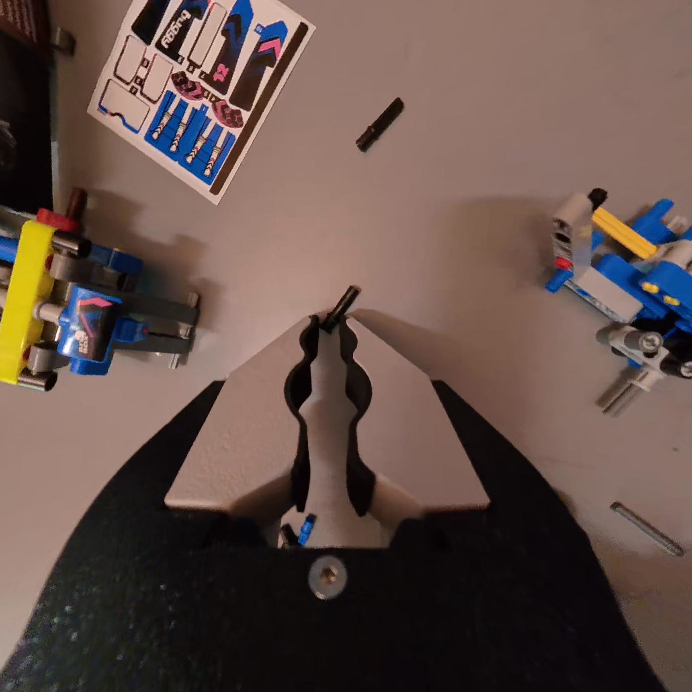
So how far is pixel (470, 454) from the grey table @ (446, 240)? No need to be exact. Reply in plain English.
Between pixel (470, 454) and the grey table @ (446, 240), the distance is 10 cm.
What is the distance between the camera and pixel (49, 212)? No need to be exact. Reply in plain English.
In camera coordinates, pixel (49, 212) has a depth of 15 cm.
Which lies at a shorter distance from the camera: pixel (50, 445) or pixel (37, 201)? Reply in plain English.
From the camera's viewpoint, the closer of pixel (50, 445) and pixel (37, 201) is pixel (37, 201).
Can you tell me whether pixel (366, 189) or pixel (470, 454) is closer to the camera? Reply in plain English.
Out of pixel (366, 189) and pixel (470, 454), closest to the camera is pixel (470, 454).
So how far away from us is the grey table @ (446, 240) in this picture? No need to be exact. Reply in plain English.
The depth at the grey table @ (446, 240) is 15 cm.
